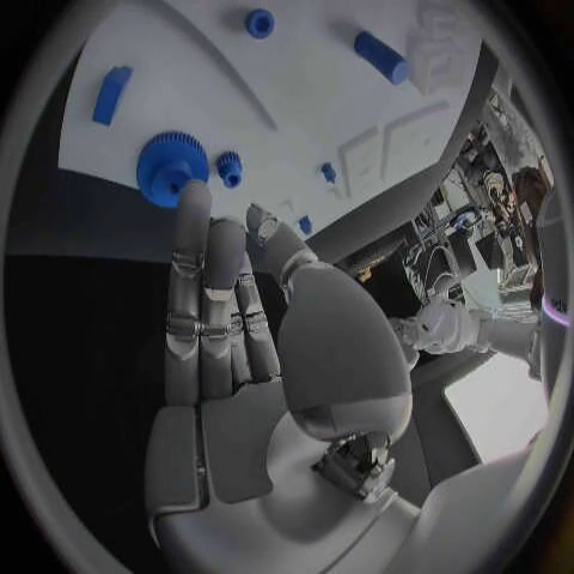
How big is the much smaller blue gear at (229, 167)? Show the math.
Real size ≈ 2.8 cm
Opposite edges: (225, 152), (235, 187)
Apparent size = √((235 - 225)² + (187 - 152)²) = 36 px
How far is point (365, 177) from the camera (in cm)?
20.8
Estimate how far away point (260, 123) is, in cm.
10.6
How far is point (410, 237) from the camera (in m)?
1.031
